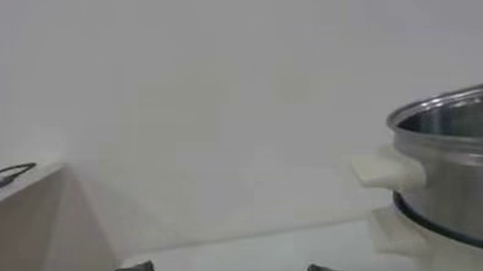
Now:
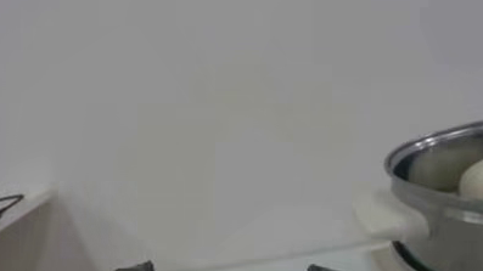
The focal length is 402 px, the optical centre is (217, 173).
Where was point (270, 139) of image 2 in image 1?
[280, 110]
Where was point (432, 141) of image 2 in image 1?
[439, 102]
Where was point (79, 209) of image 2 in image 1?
[90, 180]
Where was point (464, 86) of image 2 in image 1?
[480, 56]
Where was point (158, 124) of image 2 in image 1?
[168, 95]
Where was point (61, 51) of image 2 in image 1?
[73, 22]
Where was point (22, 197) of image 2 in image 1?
[34, 165]
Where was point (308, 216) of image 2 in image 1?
[317, 189]
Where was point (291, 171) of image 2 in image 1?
[300, 143]
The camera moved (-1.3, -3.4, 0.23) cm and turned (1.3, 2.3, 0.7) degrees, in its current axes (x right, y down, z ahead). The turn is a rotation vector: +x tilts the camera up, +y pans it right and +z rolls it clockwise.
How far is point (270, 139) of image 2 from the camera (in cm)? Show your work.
Same point in image 1: (280, 110)
Lens distortion: small
Without the rotation = (280, 110) rotated by (-1.3, -2.3, -0.7) degrees = (263, 119)
Disparity in y = 119 - 139 = -20 px
Pixels from centre = 119 - 173 = -54 px
Depth = (focal length * move down - pixels from centre * move ahead) / disparity = (402 * (-3.4) - (-54) * 0.23) / (-20) = (-1366.8 - (-12.42)) / (-20) = -1354.38 / (-20) = 67.7 cm
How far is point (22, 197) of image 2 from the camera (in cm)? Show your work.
Same point in image 1: (34, 165)
Lens distortion: small
Without the rotation = (34, 165) rotated by (-1.3, -2.3, -0.7) degrees = (14, 176)
Disparity in y = 176 - 197 = -21 px
Pixels from centre = 176 - 173 = 3 px
Depth = (focal length * move down - pixels from centre * move ahead) / disparity = (402 * (-3.4) - 3 * 0.23) / (-21) = (-1366.8 - 0.69) / (-21) = -1367.49 / (-21) = 65.1 cm
